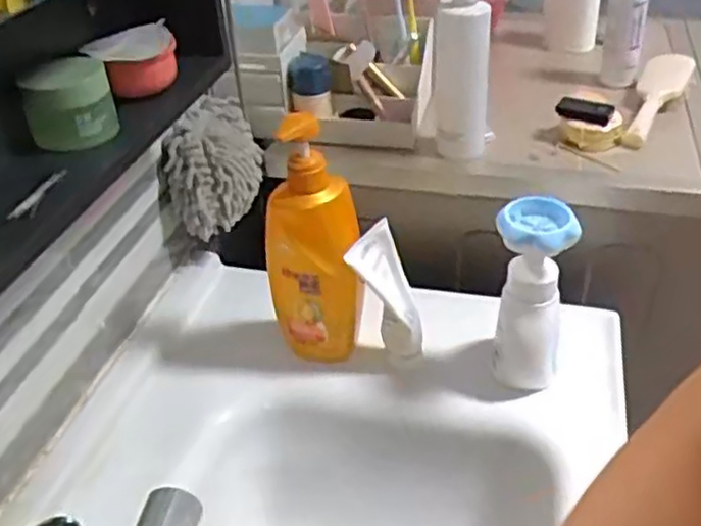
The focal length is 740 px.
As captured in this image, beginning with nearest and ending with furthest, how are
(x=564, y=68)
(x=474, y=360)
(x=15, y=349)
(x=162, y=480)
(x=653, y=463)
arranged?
(x=653, y=463), (x=15, y=349), (x=162, y=480), (x=474, y=360), (x=564, y=68)

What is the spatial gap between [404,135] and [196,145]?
0.261 m

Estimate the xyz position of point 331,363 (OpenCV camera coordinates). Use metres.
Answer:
(-0.020, 0.107, 0.798)

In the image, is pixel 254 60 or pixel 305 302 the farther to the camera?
pixel 254 60

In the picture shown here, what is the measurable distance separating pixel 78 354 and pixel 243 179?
26.3 centimetres

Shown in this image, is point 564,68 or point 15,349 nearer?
point 15,349

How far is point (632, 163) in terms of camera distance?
0.869 m

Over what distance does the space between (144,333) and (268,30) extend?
14.59 inches

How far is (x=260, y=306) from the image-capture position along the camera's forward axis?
90.1 cm

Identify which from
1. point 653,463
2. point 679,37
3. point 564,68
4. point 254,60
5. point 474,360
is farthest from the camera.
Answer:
point 679,37

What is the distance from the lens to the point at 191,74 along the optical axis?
2.200ft

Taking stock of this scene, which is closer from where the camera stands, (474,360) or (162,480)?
(162,480)

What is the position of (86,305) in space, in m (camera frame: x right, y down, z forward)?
(-0.250, 0.040, 0.717)

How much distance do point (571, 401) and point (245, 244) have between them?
0.423 m

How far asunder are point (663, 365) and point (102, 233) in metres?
0.637

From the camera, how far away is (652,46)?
48.46 inches

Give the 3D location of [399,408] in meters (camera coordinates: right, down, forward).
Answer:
(0.050, 0.145, 0.748)

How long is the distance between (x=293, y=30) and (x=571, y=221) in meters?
0.440

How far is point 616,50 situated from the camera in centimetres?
98.5

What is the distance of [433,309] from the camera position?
0.860 m

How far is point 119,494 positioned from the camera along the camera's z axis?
2.242 ft

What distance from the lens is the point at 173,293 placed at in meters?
0.850

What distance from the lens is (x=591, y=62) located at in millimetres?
1128
